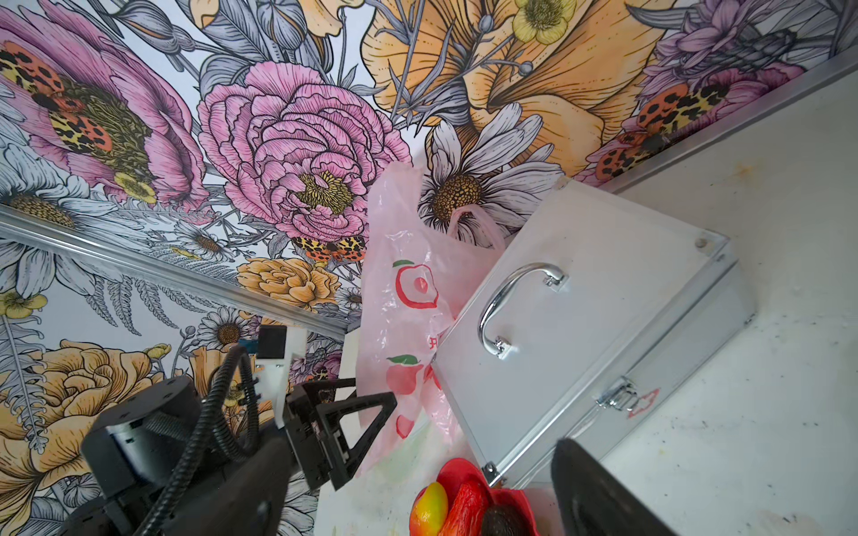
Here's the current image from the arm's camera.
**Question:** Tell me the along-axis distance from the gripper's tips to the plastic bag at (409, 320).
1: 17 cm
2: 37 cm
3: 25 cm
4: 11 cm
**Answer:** 3: 25 cm

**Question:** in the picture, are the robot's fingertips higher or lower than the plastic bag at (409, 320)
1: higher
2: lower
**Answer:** 2: lower

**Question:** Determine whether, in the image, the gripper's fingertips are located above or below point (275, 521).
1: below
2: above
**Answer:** 2: above

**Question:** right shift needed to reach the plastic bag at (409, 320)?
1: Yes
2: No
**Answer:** 2: No

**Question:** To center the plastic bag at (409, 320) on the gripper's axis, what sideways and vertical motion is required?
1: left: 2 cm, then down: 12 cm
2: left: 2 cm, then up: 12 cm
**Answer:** 1: left: 2 cm, then down: 12 cm

